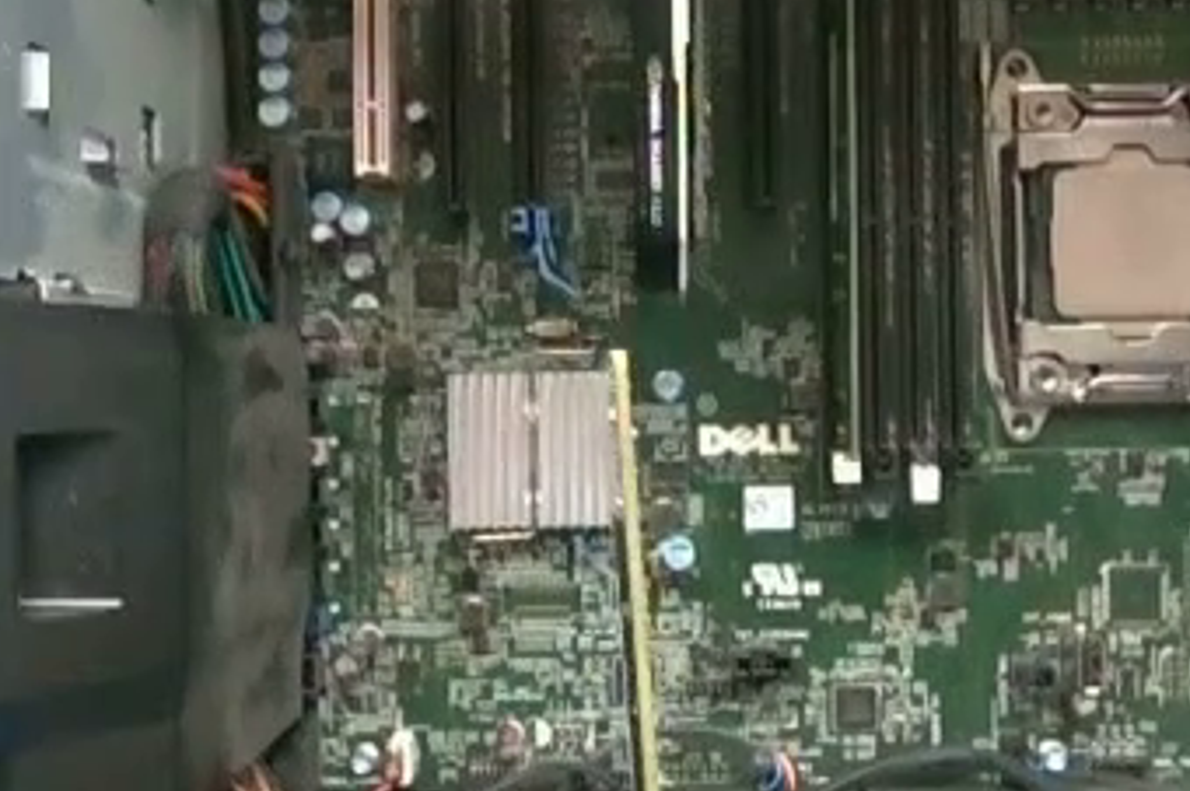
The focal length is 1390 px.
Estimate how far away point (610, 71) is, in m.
0.37
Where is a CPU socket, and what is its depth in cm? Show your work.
Location: (1128, 194)
Edge pixels: (1129, 87), (1135, 405)
Span in the image = √((1135 − 1129)² + (405 − 87)²) = 318 px
Physical span ≈ 8.3 cm
Distance = focal length × physical span ÷ span in the image = 1390 × 8.3 ÷ 318 = 36.3 cm
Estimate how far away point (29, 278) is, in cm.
24.7
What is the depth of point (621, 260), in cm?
37.0
